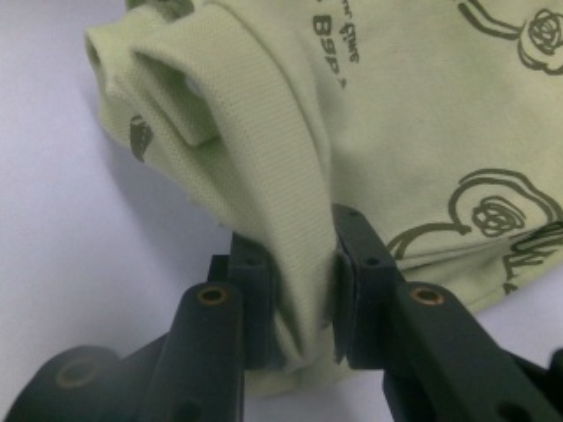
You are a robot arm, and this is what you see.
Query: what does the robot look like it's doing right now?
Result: gripping a piece of fabric, maybe to fold or move it
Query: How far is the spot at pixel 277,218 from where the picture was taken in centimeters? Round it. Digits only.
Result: 7
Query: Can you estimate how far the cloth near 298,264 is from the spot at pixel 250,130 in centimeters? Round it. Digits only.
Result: 3
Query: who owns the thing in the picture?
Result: can't tell that from a photo
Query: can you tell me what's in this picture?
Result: a dark two-fingered gripper is pinching a bunched-up pale green cloth with dark printed drawings and lettering, on a plain whitish surface.
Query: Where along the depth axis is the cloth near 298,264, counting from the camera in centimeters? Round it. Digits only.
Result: 7
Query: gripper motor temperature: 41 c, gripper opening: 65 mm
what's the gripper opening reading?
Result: 65 mm
